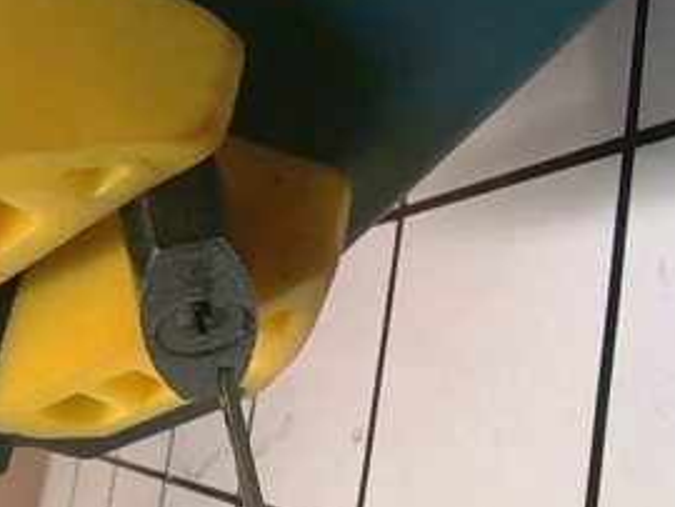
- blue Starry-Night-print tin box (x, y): no blue Starry-Night-print tin box in view
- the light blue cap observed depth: not in the image
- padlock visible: yes
